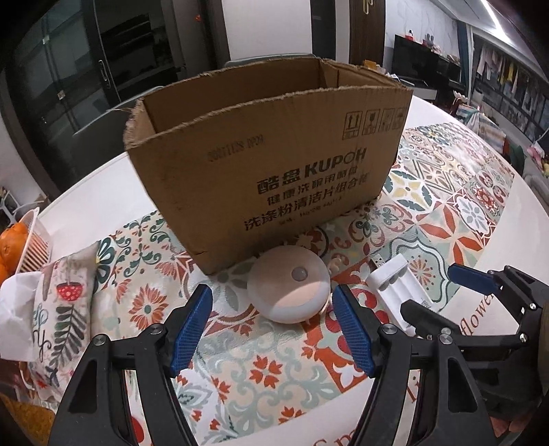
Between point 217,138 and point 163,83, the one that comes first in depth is point 217,138.
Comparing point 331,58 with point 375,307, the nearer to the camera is point 375,307.
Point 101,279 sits two hundred seven millimetres from the camera.
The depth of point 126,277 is two hundred eight millimetres.
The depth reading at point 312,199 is one hundred eighty-one millimetres.
